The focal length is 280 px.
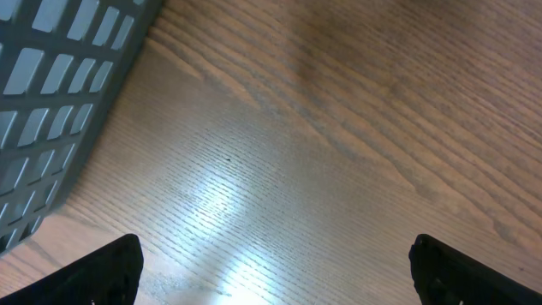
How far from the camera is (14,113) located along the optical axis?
5.85 inches

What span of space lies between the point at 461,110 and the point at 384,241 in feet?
0.46

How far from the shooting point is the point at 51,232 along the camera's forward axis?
11.58 inches

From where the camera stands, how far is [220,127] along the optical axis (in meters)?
0.26

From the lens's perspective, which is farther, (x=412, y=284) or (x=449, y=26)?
(x=412, y=284)

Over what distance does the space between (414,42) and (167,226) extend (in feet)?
0.95

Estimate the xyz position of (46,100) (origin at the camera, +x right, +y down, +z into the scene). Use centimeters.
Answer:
(-13.5, -3.1, 16.6)

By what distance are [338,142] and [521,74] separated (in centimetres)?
16.5

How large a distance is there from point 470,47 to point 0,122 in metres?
0.33

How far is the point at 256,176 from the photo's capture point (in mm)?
267

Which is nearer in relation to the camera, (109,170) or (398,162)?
(398,162)

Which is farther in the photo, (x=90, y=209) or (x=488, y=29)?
(x=90, y=209)

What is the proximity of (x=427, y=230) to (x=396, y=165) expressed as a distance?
71 millimetres

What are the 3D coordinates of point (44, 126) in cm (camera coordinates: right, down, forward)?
(-14.5, -1.7, 17.8)

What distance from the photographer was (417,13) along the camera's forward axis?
0.763ft

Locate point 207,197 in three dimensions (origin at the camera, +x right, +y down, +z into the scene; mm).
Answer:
(-62, 44, 274)

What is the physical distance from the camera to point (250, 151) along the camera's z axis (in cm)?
26.3

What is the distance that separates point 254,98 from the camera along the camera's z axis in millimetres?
255

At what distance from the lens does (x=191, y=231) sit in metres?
0.28

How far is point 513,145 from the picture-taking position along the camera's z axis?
0.802 feet

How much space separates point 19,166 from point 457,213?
349 mm
